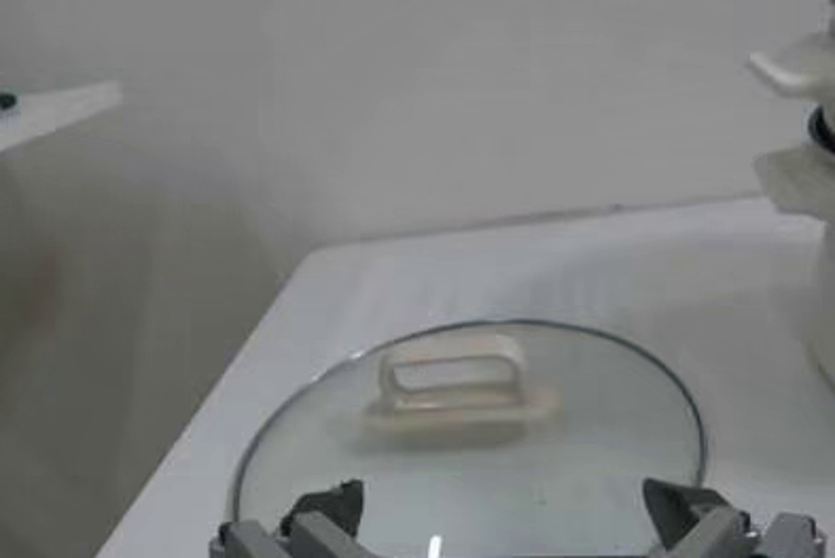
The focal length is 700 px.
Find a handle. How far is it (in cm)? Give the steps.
Pixel: (808, 185)
Endpoints: (789, 212), (832, 163)
Size in pixels = √((832 − 789)² + (212 − 163)²) = 65 px
Physical size ≈ 3.3 cm
Distance = focal length × physical size / size in pixels = 700 × 3.3 / 65 = 35.5 cm
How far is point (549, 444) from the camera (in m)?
0.419
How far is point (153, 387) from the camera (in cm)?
89.6
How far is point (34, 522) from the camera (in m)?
1.045
